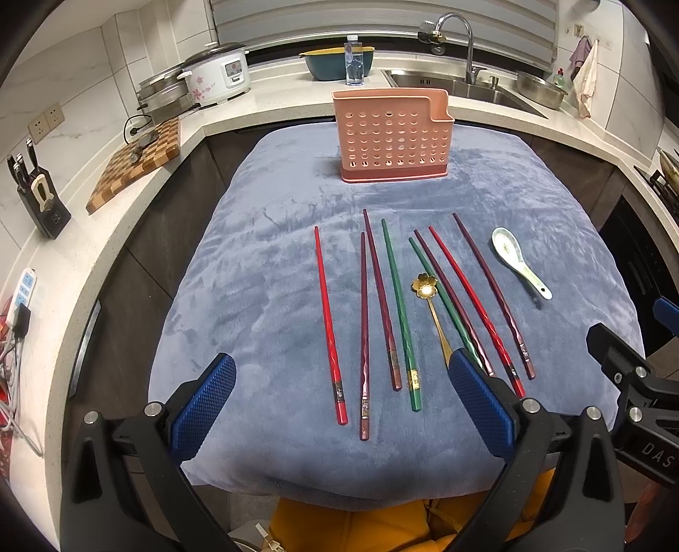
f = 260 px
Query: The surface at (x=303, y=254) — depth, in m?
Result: 0.32 m
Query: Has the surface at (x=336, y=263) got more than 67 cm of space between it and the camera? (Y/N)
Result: N
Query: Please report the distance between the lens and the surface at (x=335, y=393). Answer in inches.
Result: 9 in
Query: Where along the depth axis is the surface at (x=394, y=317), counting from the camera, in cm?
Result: 26 cm
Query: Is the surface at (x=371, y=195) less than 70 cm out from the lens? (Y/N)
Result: Y
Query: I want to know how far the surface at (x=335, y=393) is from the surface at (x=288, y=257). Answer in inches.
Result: 7 in
